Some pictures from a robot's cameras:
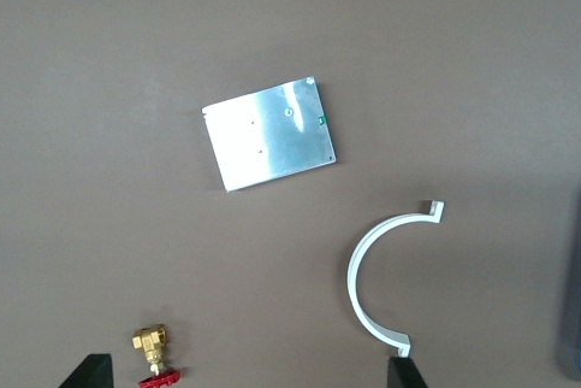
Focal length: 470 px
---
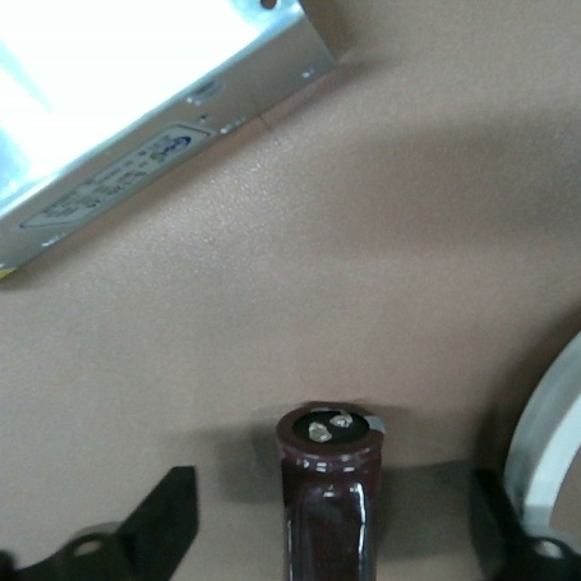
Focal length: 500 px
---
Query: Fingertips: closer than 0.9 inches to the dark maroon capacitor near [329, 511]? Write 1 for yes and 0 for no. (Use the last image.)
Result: 0
